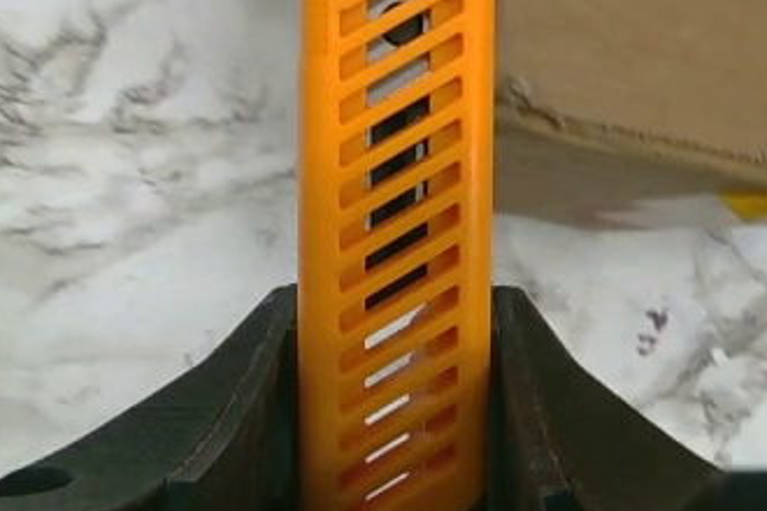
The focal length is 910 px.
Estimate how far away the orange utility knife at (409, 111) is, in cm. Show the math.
Real size ≈ 2.2 cm
Edge pixels: (302, 110), (491, 112)
Apparent size = √((491 − 302)² + (112 − 110)²) = 189 px
Depth = focal length × real size ÷ apparent size = 910 × 2.2 ÷ 189 = 10.6 cm
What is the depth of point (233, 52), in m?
0.31
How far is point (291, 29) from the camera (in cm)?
31.8
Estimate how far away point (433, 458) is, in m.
0.11
